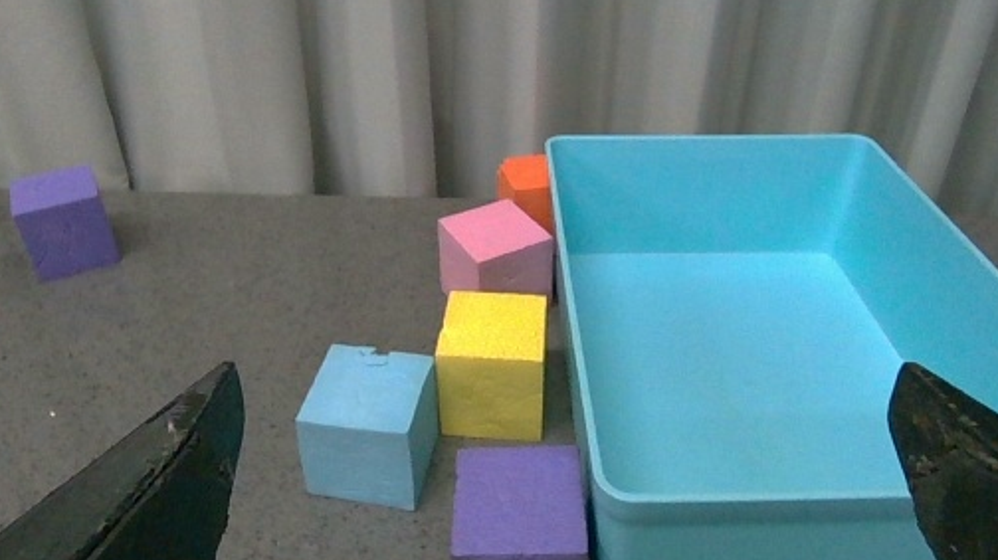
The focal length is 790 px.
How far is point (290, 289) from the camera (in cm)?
59.3
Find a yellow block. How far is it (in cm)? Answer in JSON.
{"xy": [492, 345], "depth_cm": 44.1}
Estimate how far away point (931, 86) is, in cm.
66.4
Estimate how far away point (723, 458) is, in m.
0.448
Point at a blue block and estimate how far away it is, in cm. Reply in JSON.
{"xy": [369, 426], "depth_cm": 40.0}
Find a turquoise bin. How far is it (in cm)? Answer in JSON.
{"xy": [755, 281], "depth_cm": 59.7}
